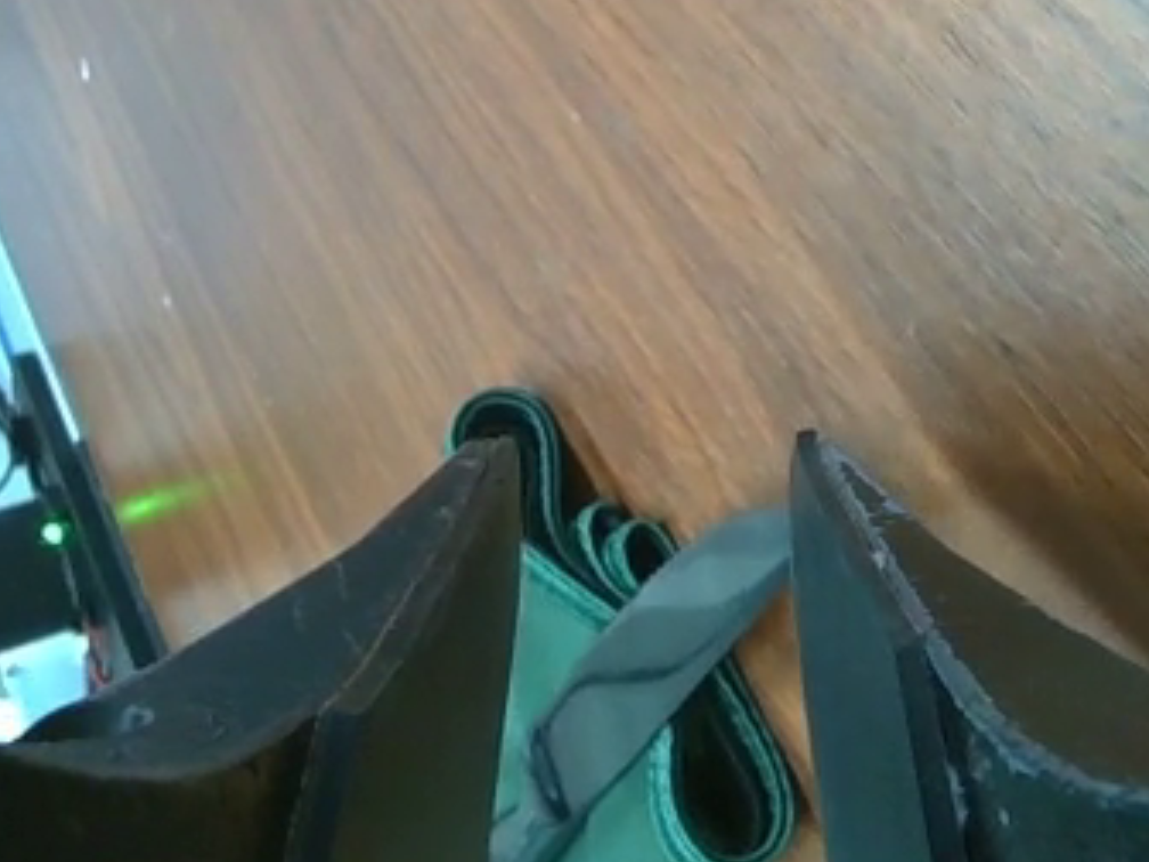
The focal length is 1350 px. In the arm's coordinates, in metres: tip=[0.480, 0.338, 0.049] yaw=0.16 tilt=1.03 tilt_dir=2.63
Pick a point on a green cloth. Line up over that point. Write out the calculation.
Green cloth: at (699, 815)
Spot straight below the gripper: (849, 396)
Error right in the image ~ -0.019 m
Error up in the image ~ -0.071 m
Image right, in the arm's axes = (cos(yaw), sin(yaw)) = (cos(0.16), sin(0.16)) = (0.987, 0.159)
Image up, in the arm's axes = (-sin(yaw), cos(yaw)) = (-0.159, 0.987)
Move = error right * image right + error up * image up = -0.019 * (0.987, 0.159) + (-0.071) * (-0.159, 0.987) = (-0.007, -0.073) m
Goal = tip + move = (0.480, 0.338) + (-0.007, -0.073) = (0.473, 0.265) m
Length of the move = sqrt((-0.007)**2 + (-0.073)**2) = 0.073 m
Lined up before moving (within 0.02 m)? 0.073 >= 0.02, so no
